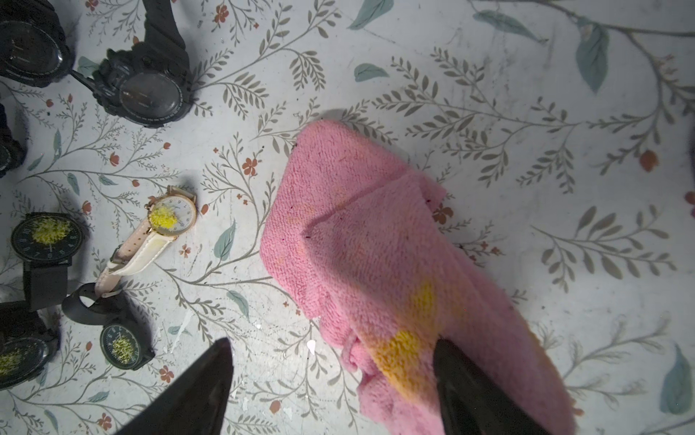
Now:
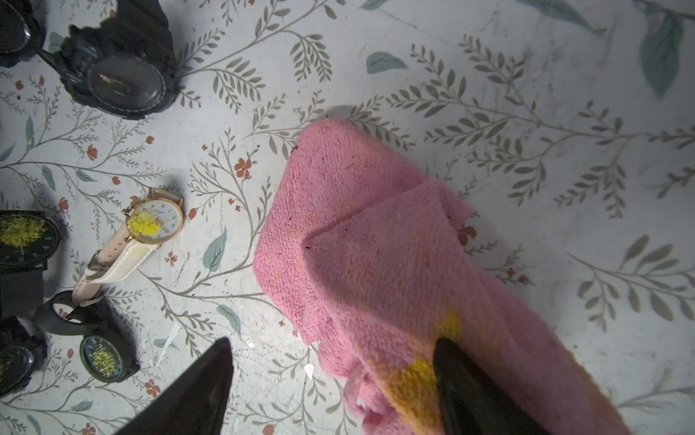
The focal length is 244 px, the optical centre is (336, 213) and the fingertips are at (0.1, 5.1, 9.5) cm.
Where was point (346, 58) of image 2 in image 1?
[337, 70]
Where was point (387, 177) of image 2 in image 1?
[374, 167]
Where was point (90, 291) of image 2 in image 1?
[111, 283]
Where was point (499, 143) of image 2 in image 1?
[468, 135]
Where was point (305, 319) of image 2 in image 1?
[307, 295]
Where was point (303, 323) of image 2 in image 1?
[306, 300]
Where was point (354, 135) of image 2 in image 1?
[346, 132]
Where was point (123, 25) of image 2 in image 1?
[150, 47]
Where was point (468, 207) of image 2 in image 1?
[445, 190]
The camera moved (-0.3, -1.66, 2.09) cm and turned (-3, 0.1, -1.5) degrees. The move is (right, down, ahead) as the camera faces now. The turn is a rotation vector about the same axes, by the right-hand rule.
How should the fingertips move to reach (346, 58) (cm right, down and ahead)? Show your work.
Match in image 1: (337, 70)
Lens distortion: small
Without the rotation = (337, 70) rotated by (3, -0.1, 1.5) degrees = (341, 52)
Shift in y = 52 - 58 = -6 px, too small to triangulate
Depth by eye ≈ 14.5 cm
Right of the camera ≈ 0.6 cm
Down from the camera ≈ -8.6 cm
Offset = (right, down, depth) - fingertips = (0.6, -8.6, 14.5) - (0.1, 5.1, 9.5) = (0.5, -13.7, 5.0) cm
Between the fingers? no
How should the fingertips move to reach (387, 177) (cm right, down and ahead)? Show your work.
Match in image 1: (374, 167)
Lens distortion: small
Without the rotation = (374, 167) rotated by (3, -0.1, 1.5) degrees = (375, 155)
Shift in y = 155 - 177 = -22 px
Pixels from centre = 155 - 213 = -58 px
Depth = (focal length * move down - pixels from centre * move ahead) / shift = (244 * (-1.66) - (-58) * 2.09) / (-22) = (-405.04 - (-121.22)) / (-22) = -283.82 / (-22) = 12.9 cm
Right of the camera = (x - centre x) * depth / focal length = (387 - 336) * 12.9 / 244 = 2.7 cm
Down from the camera = (y - centre y) * depth / focal length = (177 - 213) * 12.9 / 244 = -1.9 cm
Offset = (right, down, depth) - fingertips = (2.7, -1.9, 12.9) - (0.1, 5.1, 9.5) = (2.6, -7.0, 3.4) cm
Between the fingers? no
